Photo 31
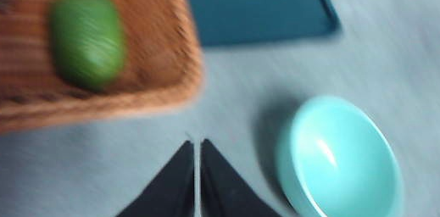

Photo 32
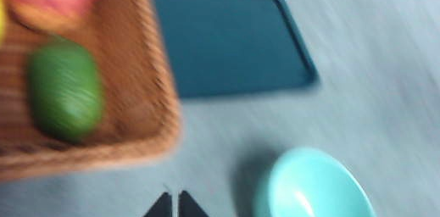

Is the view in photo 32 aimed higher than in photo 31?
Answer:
yes
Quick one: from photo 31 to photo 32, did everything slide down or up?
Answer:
down
